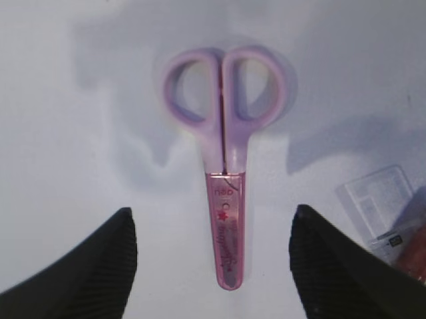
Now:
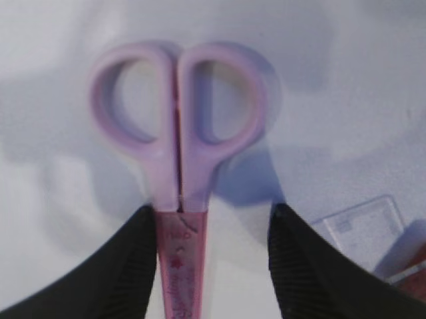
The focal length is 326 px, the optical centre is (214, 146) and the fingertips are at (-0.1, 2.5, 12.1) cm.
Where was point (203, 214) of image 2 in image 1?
[242, 174]
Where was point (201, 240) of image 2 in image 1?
[241, 196]
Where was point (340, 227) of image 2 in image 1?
[358, 192]
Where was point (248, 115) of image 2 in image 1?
[274, 99]
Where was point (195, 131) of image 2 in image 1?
[234, 111]
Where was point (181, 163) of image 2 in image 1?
[224, 135]
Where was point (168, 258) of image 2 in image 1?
[216, 212]
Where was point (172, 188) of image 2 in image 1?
[218, 154]
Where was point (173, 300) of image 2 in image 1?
[221, 249]
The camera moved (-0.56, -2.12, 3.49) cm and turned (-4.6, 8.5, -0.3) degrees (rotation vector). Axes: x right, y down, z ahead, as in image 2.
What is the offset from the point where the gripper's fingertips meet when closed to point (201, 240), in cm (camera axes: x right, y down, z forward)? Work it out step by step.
Same point in image 1: (241, 196)
Lens distortion: small
Corrected for the turn = (241, 196) rotated by (4.6, -8.5, 0.3) degrees = (192, 169)
Shift in y = 169 - 240 = -71 px
Pixels from centre = 169 - 146 = 23 px
Depth = (focal length * move down - pixels from centre * move ahead) / shift = (326 * (-2.12) - 23 * 3.49) / (-71) = (-691.12 - 80.27) / (-71) = -771.39 / (-71) = 10.9 cm
Right of the camera = (x - centre x) * depth / focal length = (201 - 214) * 10.9 / 326 = -0.4 cm
Down from the camera = (y - centre y) * depth / focal length = (240 - 146) * 10.9 / 326 = 3.1 cm
Offset = (right, down, depth) - fingertips = (-0.4, 3.1, 10.9) - (-0.1, 2.5, 12.1) = (-0.3, 0.6, -1.2) cm
Between the fingers? yes
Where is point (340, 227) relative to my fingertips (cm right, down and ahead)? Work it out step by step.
Same point in image 1: (358, 192)
Lens distortion: small
Corrected for the turn = (358, 192) rotated by (4.6, -8.5, 0.3) degrees = (302, 164)
Shift in y = 164 - 227 = -63 px
Pixels from centre = 164 - 146 = 18 px
Depth = (focal length * move down - pixels from centre * move ahead) / shift = (326 * (-2.12) - 18 * 3.49) / (-63) = (-691.12 - 62.82) / (-63) = -753.94 / (-63) = 12.0 cm
Right of the camera = (x - centre x) * depth / focal length = (340 - 214) * 12.0 / 326 = 4.6 cm
Down from the camera = (y - centre y) * depth / focal length = (227 - 146) * 12.0 / 326 = 3.0 cm
Offset = (right, down, depth) - fingertips = (4.6, 3.0, 12.0) - (-0.1, 2.5, 12.1) = (4.7, 0.5, -0.1) cm
Between the fingers? maybe
